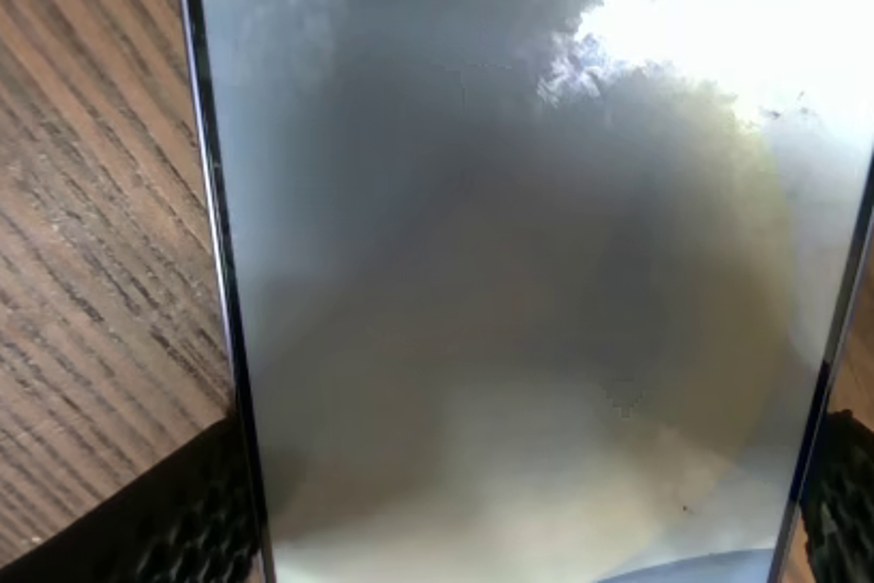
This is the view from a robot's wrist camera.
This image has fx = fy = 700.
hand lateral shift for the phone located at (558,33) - right: 0.6 centimetres
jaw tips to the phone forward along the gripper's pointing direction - 0.6 centimetres
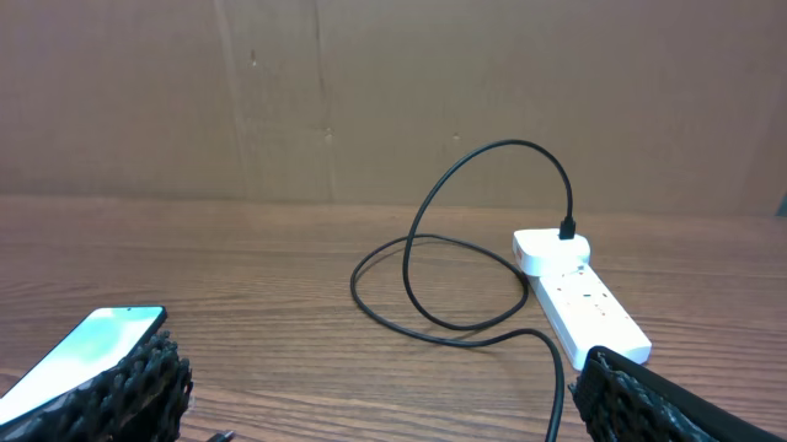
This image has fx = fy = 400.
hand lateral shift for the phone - left: 25.8 centimetres
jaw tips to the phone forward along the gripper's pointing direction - 22.1 centimetres
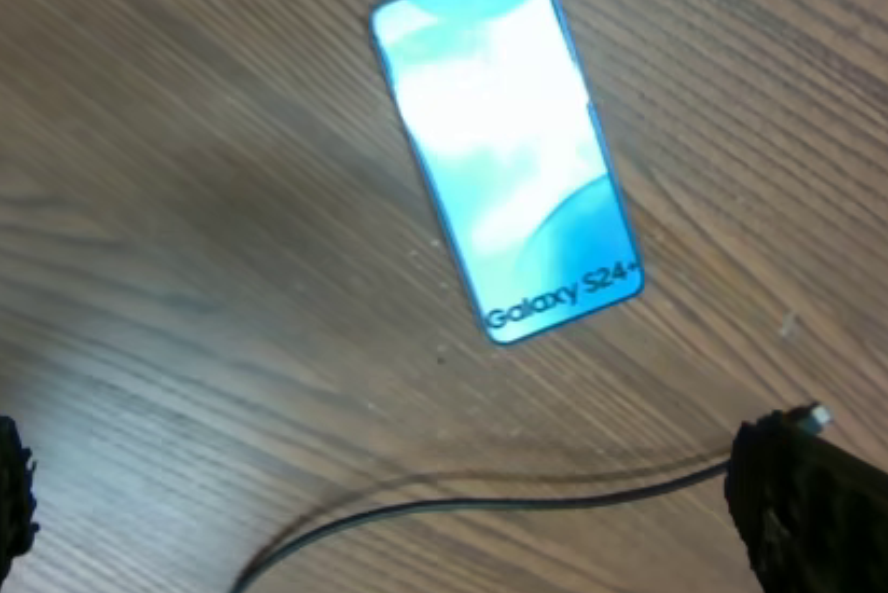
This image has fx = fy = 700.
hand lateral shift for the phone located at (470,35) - right: 4.1 centimetres
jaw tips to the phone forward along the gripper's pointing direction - 21.7 centimetres
